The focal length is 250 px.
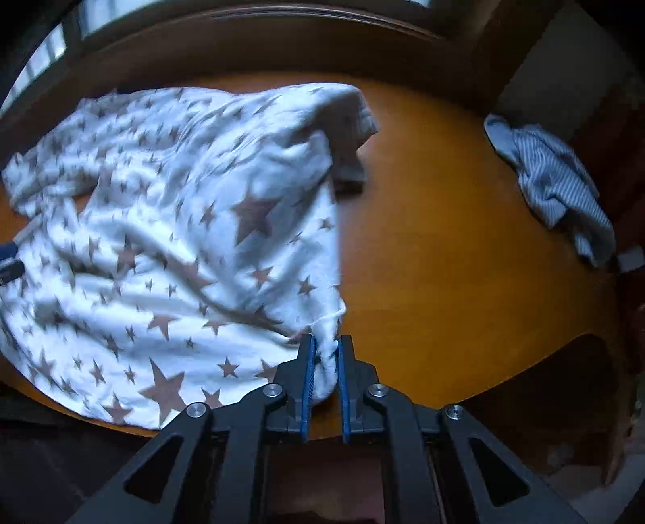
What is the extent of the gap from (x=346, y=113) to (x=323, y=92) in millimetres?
19

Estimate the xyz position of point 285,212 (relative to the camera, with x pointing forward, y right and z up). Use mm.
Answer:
(115, -18, 29)

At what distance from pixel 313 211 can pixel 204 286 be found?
0.068m

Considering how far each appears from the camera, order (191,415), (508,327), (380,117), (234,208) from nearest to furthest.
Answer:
(191,415) → (234,208) → (508,327) → (380,117)

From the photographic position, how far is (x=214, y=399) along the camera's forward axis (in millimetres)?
105

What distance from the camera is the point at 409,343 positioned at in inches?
5.49

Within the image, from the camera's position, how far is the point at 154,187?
13.6 centimetres

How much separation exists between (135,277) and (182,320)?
46 mm

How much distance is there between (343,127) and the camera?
12.7 cm

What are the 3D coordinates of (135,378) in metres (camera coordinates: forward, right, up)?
(0.104, -0.110, -0.062)

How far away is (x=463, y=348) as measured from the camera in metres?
0.142

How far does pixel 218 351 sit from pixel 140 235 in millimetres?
88

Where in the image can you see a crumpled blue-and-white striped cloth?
(556, 181)

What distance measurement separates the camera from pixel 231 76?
0.749 ft

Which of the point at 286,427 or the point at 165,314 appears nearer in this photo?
the point at 286,427

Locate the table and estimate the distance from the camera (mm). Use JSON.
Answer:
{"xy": [444, 262], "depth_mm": 164}

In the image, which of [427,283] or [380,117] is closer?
[427,283]

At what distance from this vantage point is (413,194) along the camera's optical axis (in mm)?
186

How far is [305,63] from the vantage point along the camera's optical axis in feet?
0.782
